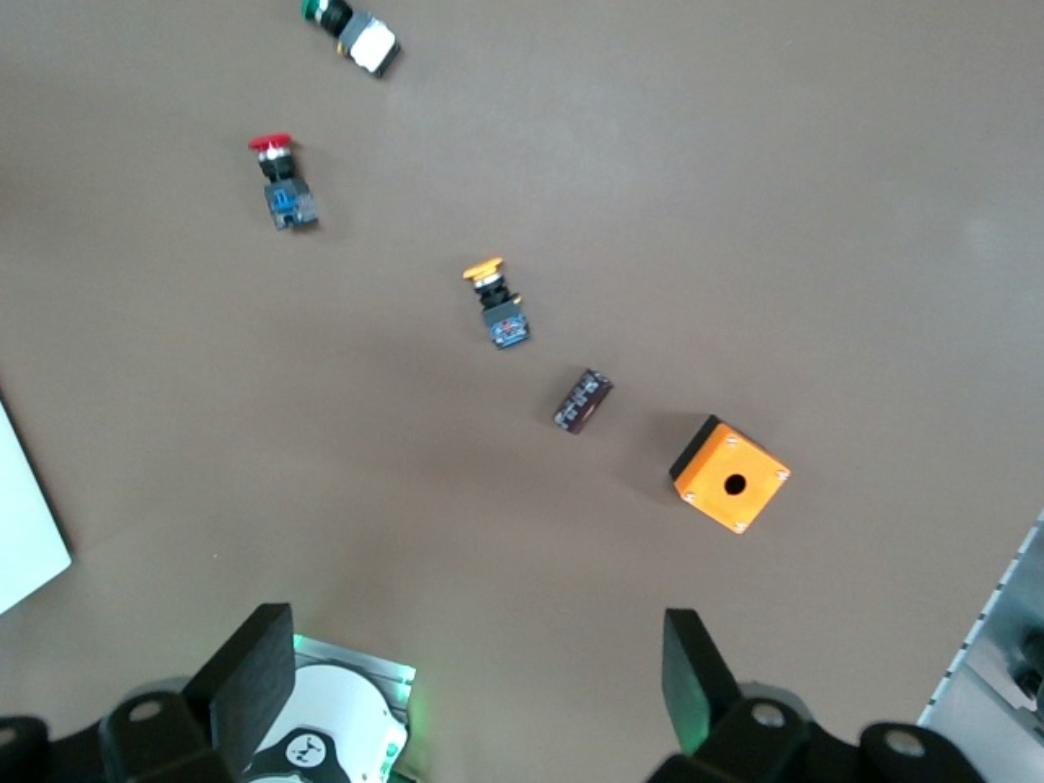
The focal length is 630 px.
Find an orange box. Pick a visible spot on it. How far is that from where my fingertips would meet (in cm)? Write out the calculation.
Where the fingertips would meet: pixel (484, 623), depth ~ 16.4 cm
Orange box: pixel (726, 477), depth ~ 58.7 cm
Forward = object depth - fingertip depth = 58.7 - 16.4 = 42.3 cm
Right of the fingertips ~ 19.7 cm
Down from the fingertips ~ 1.8 cm
Distance = sqrt(forward**2 + right**2 + down**2) = sqrt(42.3**2 + 19.7**2 + 1.8**2) = 46.7 cm
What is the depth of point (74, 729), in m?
0.75
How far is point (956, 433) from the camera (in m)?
0.64
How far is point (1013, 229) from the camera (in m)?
0.59
